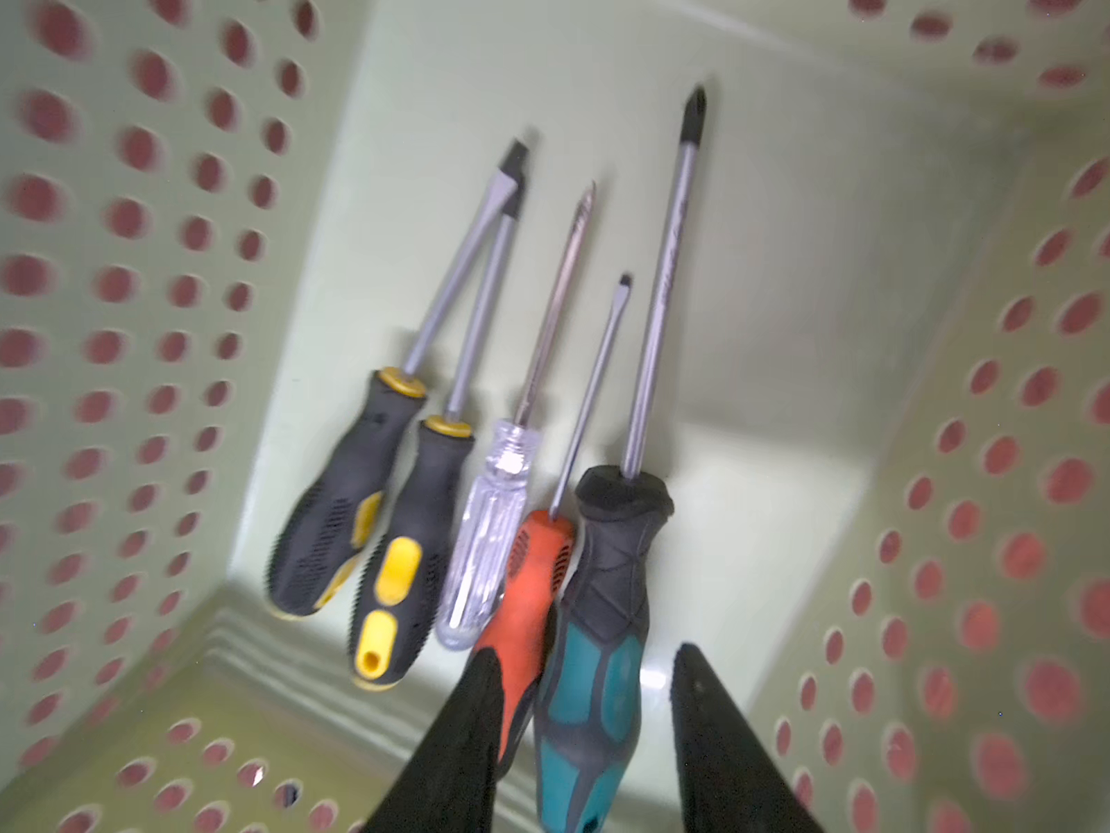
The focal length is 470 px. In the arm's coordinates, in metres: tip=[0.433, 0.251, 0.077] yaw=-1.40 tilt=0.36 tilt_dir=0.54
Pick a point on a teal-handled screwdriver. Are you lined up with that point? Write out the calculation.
Teal-handled screwdriver: pixel (608, 577)
Where the gripper would land: (618, 581)
Gap right in the image ~ -0.003 m
Gap up in the image ~ 0.001 m
Image right, in the arm's axes = (cos(yaw), sin(yaw)) = (cos(-1.40), sin(-1.40)) = (0.170, -0.985)
Image up, in the arm's axes = (-sin(yaw), cos(yaw)) = (0.985, 0.170)
Move = gap right * image right + gap up * image up = -0.003 * (0.170, -0.985) + 0.001 * (0.985, 0.170) = (0.000, 0.003) m
Target = tip + move = (0.433, 0.251) + (0.000, 0.003) = (0.433, 0.254) m
Distance to move = sqrt(0.000**2 + 0.003**2) = 0.003 m
Lined up (within 0.02 m)? 0.003 < 0.02, so yes
